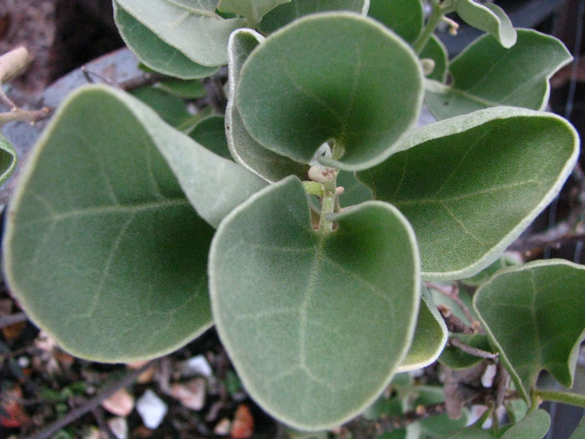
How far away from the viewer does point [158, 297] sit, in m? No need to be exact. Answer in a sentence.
The camera sees point [158, 297] at a depth of 0.15 meters.
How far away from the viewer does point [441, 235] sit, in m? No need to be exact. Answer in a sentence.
The camera sees point [441, 235] at a depth of 0.16 meters.
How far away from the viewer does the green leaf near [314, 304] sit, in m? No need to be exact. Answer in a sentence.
The camera sees the green leaf near [314, 304] at a depth of 0.14 meters.
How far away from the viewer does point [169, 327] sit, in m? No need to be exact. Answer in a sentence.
The camera sees point [169, 327] at a depth of 0.15 meters.
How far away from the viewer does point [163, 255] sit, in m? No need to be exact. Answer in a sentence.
The camera sees point [163, 255] at a depth of 0.15 meters.
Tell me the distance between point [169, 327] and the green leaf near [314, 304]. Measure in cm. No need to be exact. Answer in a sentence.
The real-world distance between point [169, 327] and the green leaf near [314, 304] is approximately 3 centimeters.
